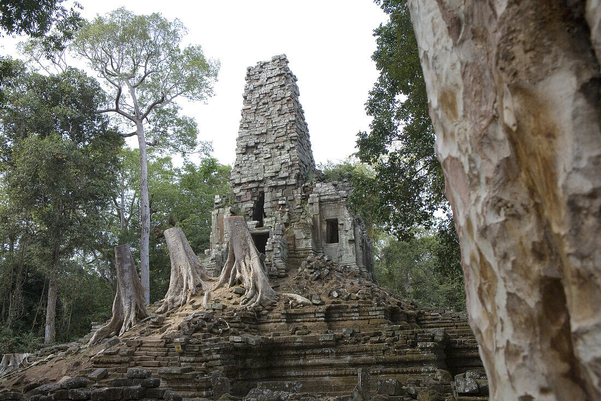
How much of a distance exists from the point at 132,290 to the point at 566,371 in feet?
36.9

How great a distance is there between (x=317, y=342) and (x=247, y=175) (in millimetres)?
8588

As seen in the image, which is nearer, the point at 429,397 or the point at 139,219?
the point at 429,397

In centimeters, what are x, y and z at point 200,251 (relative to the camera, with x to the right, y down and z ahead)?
(-483, 244, 2289)

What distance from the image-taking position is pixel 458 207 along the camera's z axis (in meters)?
1.81

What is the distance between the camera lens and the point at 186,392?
7.90m

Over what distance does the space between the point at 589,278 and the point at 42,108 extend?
67.1 ft

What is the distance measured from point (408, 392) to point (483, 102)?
5.64 m

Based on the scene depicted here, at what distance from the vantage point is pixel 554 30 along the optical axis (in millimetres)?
1463

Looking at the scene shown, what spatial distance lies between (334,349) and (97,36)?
59.8 feet

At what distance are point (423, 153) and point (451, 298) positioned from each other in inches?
563

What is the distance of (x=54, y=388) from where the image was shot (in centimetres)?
638

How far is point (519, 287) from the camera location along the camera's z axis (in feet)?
4.89

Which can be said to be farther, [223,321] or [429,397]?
[223,321]

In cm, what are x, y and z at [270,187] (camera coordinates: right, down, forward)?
(-102, -46, 1627)

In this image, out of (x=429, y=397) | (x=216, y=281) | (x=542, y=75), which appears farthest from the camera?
(x=216, y=281)

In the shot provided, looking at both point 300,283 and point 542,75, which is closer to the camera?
point 542,75

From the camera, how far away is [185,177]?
26.9 metres

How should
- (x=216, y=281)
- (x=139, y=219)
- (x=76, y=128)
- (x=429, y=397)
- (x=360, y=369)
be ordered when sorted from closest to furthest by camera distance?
(x=429, y=397), (x=360, y=369), (x=216, y=281), (x=76, y=128), (x=139, y=219)

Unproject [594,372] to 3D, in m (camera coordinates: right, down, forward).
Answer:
(0.78, 0.46, 1.26)

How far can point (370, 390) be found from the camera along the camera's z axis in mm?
7641

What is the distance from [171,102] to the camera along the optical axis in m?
23.2

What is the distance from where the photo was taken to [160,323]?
1076cm
